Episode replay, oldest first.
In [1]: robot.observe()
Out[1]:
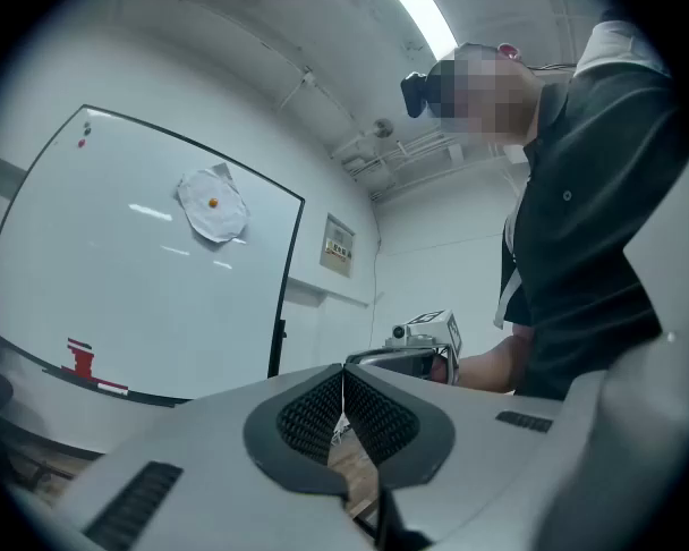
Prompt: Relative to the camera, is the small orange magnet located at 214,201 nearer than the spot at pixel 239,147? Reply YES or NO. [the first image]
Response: YES.

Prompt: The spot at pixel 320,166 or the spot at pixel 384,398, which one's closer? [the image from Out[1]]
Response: The spot at pixel 384,398.

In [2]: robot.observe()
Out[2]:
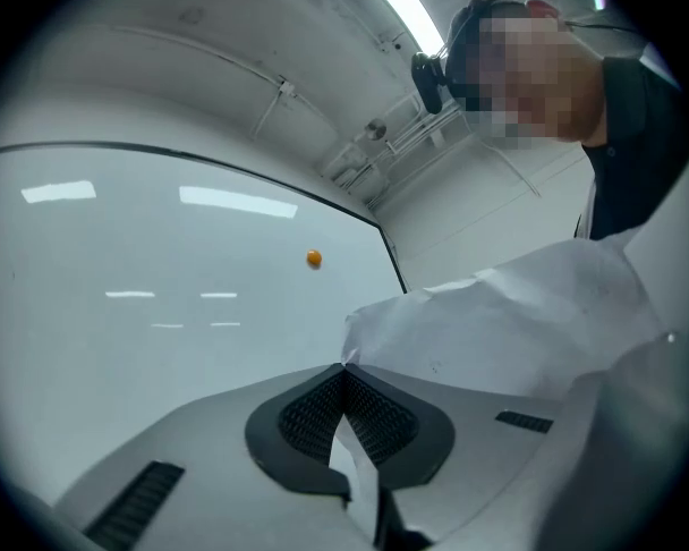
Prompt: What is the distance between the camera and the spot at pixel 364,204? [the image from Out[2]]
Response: 224.4 cm.

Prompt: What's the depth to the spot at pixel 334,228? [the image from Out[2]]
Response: 41.2 cm.

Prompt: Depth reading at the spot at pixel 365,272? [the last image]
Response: 41.3 cm.

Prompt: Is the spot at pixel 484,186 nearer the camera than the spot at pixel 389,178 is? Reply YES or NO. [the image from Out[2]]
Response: YES.

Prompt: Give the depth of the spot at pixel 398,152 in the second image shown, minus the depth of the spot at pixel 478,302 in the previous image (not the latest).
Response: 31.1 cm.

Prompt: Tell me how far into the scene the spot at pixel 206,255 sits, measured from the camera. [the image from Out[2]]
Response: 18.8 cm.

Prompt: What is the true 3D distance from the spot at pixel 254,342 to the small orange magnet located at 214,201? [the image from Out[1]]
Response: 53.9 cm.

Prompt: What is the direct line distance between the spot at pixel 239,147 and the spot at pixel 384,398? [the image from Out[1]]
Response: 161.1 cm.

